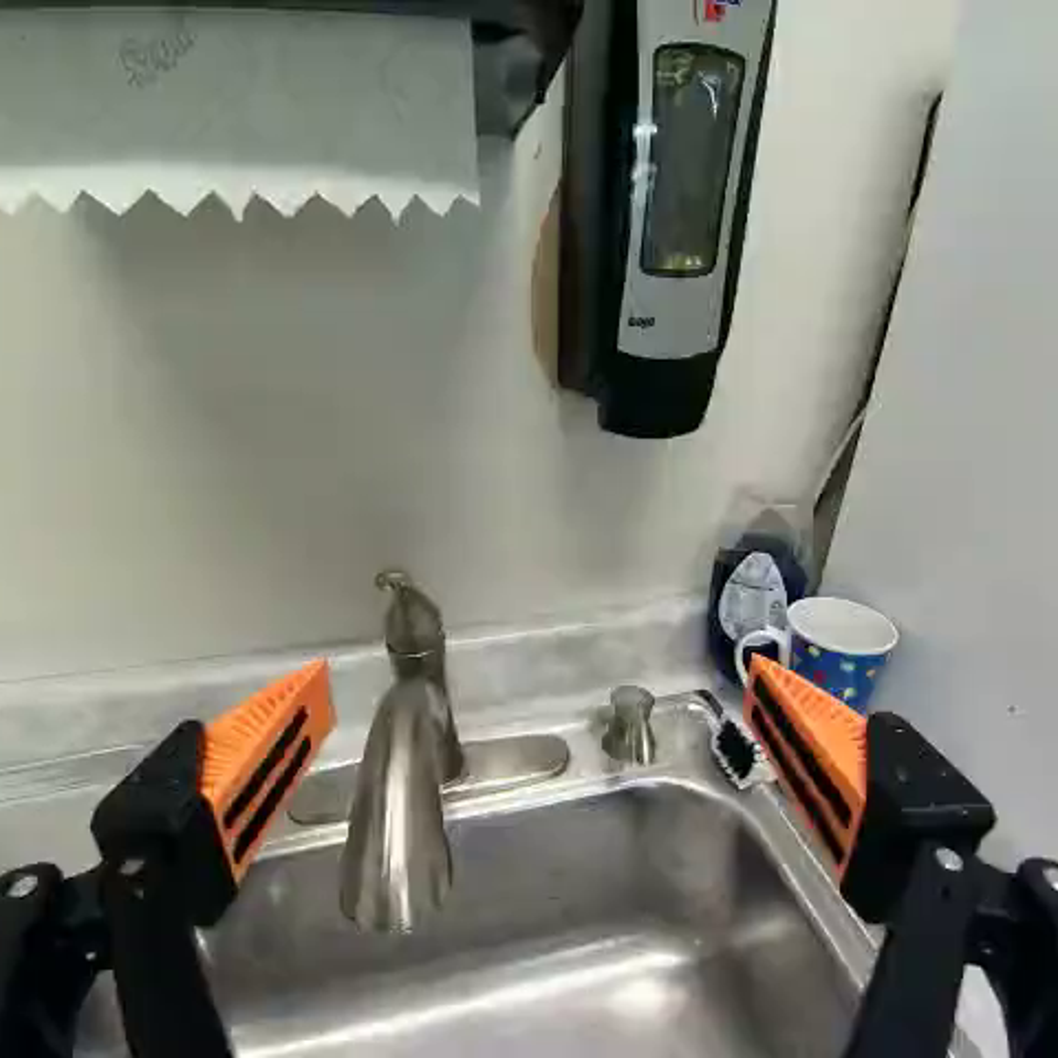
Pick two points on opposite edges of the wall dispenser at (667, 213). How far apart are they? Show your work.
Physical span ≈ 12.7 cm
Edge pixels: (563, 200), (743, 223)
Span in the image = √((743 − 563)² + (223 − 200)²) = 181 px
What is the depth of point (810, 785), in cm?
13.9
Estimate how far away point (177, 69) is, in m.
0.20
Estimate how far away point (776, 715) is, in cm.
15.7
